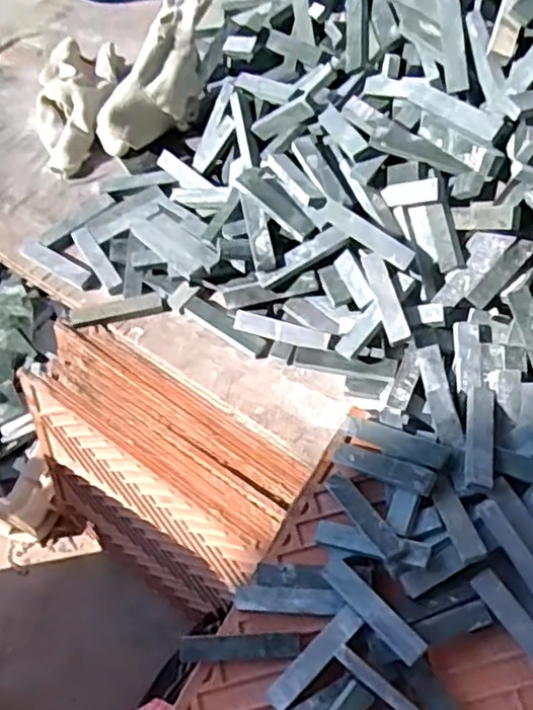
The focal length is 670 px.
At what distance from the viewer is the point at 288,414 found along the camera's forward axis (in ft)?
1.365

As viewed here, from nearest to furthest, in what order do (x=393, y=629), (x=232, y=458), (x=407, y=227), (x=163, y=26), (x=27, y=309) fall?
(x=393, y=629) < (x=407, y=227) < (x=163, y=26) < (x=232, y=458) < (x=27, y=309)

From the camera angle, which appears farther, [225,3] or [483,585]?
[225,3]

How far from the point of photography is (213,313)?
0.450 m

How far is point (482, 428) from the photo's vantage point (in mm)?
364

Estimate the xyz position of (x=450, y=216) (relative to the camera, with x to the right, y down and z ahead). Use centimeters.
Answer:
(10.8, -8.1, 39.8)

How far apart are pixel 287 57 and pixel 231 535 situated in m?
0.378

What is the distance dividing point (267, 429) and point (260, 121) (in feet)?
0.698

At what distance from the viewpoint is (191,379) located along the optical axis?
43.0 cm

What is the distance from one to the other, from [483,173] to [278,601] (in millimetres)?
257

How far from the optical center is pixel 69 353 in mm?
631

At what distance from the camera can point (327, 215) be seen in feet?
1.358

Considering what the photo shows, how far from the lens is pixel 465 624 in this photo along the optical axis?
1.122ft

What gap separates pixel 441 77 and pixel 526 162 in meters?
0.078

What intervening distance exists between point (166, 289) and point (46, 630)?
52.5 cm

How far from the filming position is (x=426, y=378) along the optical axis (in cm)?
39.7

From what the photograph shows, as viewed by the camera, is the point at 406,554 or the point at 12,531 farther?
the point at 12,531

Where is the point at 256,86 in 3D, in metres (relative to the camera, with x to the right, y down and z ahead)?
(-0.007, -0.189, 0.478)

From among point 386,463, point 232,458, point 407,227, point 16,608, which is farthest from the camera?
point 16,608

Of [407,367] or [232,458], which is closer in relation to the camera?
[407,367]

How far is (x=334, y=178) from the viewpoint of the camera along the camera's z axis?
1.391ft

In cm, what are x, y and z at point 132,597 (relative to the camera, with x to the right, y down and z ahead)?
(-16.6, 29.9, 82.1)

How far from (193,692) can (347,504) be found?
5.08 inches
